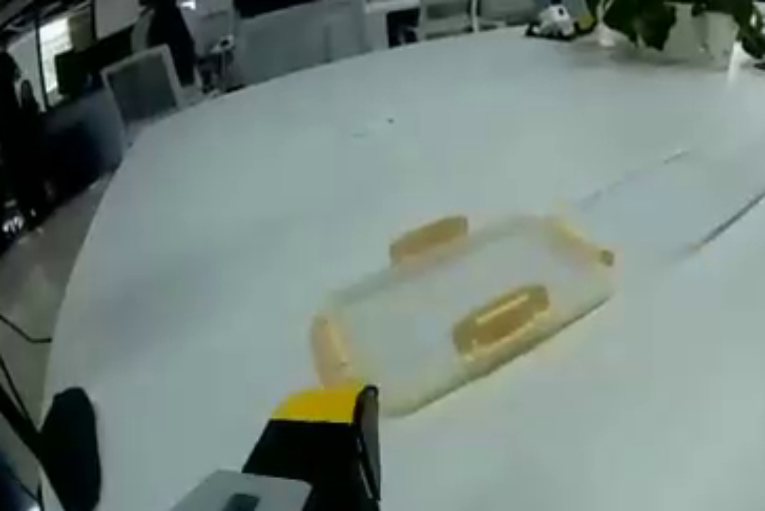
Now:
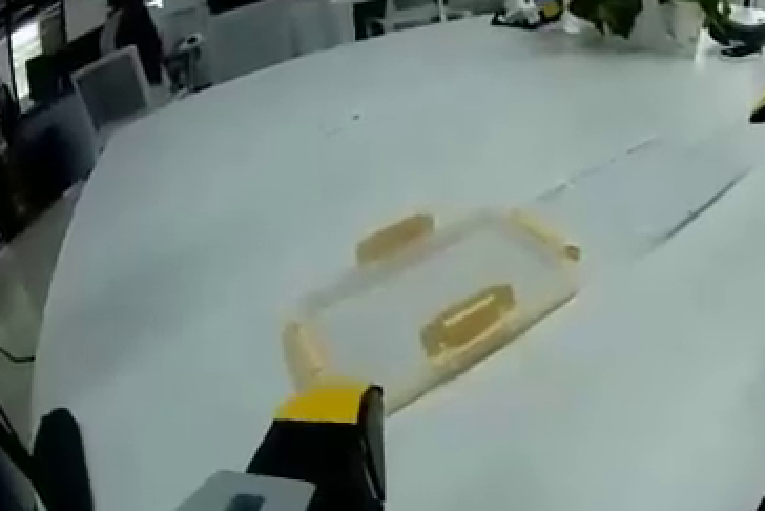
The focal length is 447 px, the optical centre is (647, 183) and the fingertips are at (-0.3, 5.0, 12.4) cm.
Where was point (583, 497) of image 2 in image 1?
[608, 501]
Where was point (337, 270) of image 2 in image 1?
[367, 268]
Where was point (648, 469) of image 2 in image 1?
[675, 476]
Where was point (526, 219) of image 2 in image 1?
[560, 224]
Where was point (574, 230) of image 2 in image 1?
[609, 236]
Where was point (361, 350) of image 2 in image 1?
[389, 346]
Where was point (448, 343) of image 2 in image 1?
[480, 341]
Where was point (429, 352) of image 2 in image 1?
[460, 349]
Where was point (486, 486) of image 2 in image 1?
[509, 487]
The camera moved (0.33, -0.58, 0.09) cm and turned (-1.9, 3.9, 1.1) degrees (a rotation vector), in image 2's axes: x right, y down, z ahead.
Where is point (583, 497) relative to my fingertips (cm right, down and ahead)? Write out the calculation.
Same point in image 1: (608, 501)
Lens distortion: too large to triangulate
Depth by eye: about 16.1 cm
Right of the camera: about -2.8 cm
Down from the camera: about 14.0 cm
From the fingertips = (right, down, depth) - fingertips = (-2.8, 14.0, 16.1) - (-0.3, 5.0, 12.4) = (-2.5, 9.0, 3.7) cm
Between the fingers? no
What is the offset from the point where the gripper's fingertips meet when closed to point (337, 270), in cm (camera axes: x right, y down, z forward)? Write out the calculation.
Same point in image 1: (367, 268)
Lens distortion: too large to triangulate
Depth by eye: about 26.2 cm
Right of the camera: about -22.4 cm
Down from the camera: about 6.3 cm
From the fingertips = (right, down, depth) - fingertips = (-22.4, 6.3, 26.2) - (-0.3, 5.0, 12.4) = (-22.1, 1.3, 13.8) cm
Between the fingers? no
